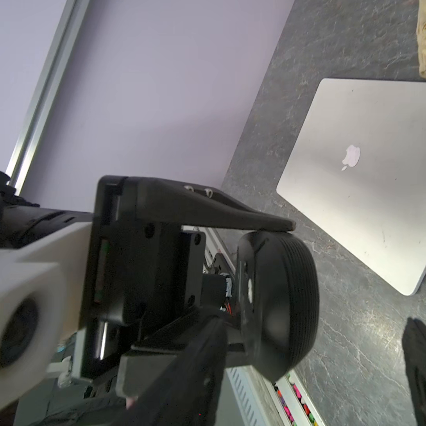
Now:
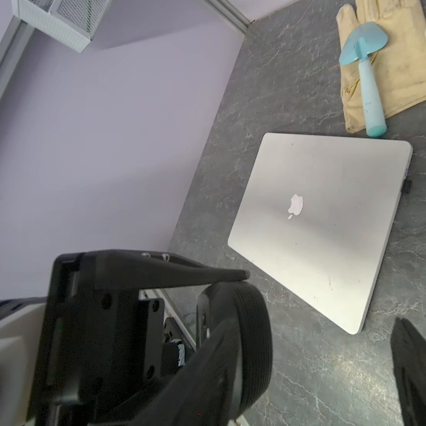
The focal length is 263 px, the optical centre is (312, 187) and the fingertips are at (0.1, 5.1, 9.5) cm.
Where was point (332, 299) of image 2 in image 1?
[385, 256]
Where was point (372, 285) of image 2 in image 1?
out of view
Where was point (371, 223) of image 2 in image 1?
out of view
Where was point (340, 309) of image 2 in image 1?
[394, 268]
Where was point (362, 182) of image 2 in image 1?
out of view
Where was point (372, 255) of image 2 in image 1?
out of view
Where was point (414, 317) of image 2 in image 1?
out of view
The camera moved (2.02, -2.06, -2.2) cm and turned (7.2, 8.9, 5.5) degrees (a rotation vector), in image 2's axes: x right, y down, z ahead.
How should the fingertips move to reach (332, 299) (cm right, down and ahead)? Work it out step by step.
In image 1: (385, 256)
Lens distortion: small
Without the rotation = (385, 256) rotated by (-7.2, -8.9, -5.5) degrees = (352, 284)
Disparity in x = 352 - 332 = 20 px
Pixels from centre = 352 - 312 = 40 px
Depth = (focal length * move right - pixels from centre * move ahead) / disparity = (263 * 2.02 - 40 * (-2.2)) / 20 = (531.26 - (-88)) / 20 = 619.26 / 20 = 31.0 cm
Right of the camera ≈ 2.3 cm
Down from the camera ≈ 12.3 cm
Offset = (right, down, depth) - fingertips = (2.3, 12.3, 31.0) - (0.1, 5.1, 9.5) = (2.2, 7.2, 21.5) cm
Would the fingertips close on that exact spot? no
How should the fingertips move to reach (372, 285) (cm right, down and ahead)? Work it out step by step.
In image 1: out of view, so can't triangulate
Depth ≈ 28.4 cm
Right of the camera ≈ 6.5 cm
Down from the camera ≈ 9.9 cm
Offset = (right, down, depth) - fingertips = (6.5, 9.9, 28.4) - (0.1, 5.1, 9.5) = (6.4, 4.8, 18.9) cm
Would the fingertips close on that exact spot? no
